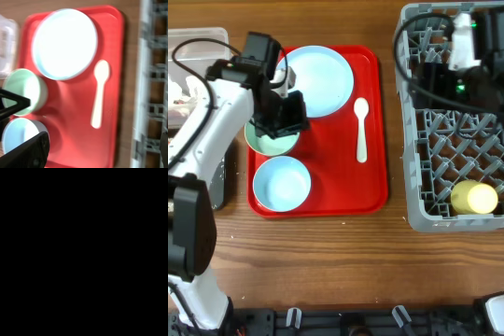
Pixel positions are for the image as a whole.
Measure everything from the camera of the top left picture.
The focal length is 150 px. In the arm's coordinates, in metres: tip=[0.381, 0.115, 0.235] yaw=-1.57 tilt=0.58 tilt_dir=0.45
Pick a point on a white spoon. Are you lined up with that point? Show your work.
White spoon: at (99, 93)
Spot straight below the gripper: (136, 109)
Error right in the picture ≈ -0.083 m
Error up in the picture ≈ 0.034 m
Picture right, in the arm's axes = (cos(yaw), sin(yaw)) = (cos(-1.57), sin(-1.57)) = (0.001, -1.000)
Picture up, in the arm's axes = (-sin(yaw), cos(yaw)) = (1.000, 0.001)
Move = error right * picture right + error up * picture up = -0.083 * (0.001, -1.000) + 0.034 * (1.000, 0.001) = (0.034, 0.083) m
Target = tip + move = (0.381, 0.115) + (0.034, 0.083) = (0.415, 0.198) m
Distance to move = sqrt(0.034^2 + 0.083^2) = 0.090 m
Lined up (within 0.02 m)? 0.090 >= 0.02, so no
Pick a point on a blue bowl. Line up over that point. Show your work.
Blue bowl: at (22, 135)
Spot straight below the gripper: (136, 109)
Error right in the picture ≈ -0.305 m
Error up in the picture ≈ -0.081 m
Picture right, in the arm's axes = (cos(yaw), sin(yaw)) = (cos(-1.57), sin(-1.57)) = (0.001, -1.000)
Picture up, in the arm's axes = (-sin(yaw), cos(yaw)) = (1.000, 0.001)
Move = error right * picture right + error up * picture up = -0.305 * (0.001, -1.000) + (-0.081) * (1.000, 0.001) = (-0.081, 0.305) m
Target = tip + move = (0.381, 0.115) + (-0.081, 0.305) = (0.300, 0.420) m
Distance to move = sqrt((-0.081)^2 + 0.305^2) = 0.316 m
Lined up before the move (within 0.02 m)? 0.316 >= 0.02, so no
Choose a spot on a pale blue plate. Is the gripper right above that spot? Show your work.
Pale blue plate: at (65, 44)
Spot straight below the gripper: (136, 109)
Error right in the picture ≈ -0.181 m
Error up in the picture ≈ 0.162 m
Picture right, in the arm's axes = (cos(yaw), sin(yaw)) = (cos(-1.57), sin(-1.57)) = (0.001, -1.000)
Picture up, in the arm's axes = (-sin(yaw), cos(yaw)) = (1.000, 0.001)
Move = error right * picture right + error up * picture up = -0.181 * (0.001, -1.000) + 0.162 * (1.000, 0.001) = (0.162, 0.181) m
Target = tip + move = (0.381, 0.115) + (0.162, 0.181) = (0.543, 0.296) m
Distance to move = sqrt(0.162^2 + 0.181^2) = 0.243 m
Lined up (within 0.02 m)? 0.243 >= 0.02, so no
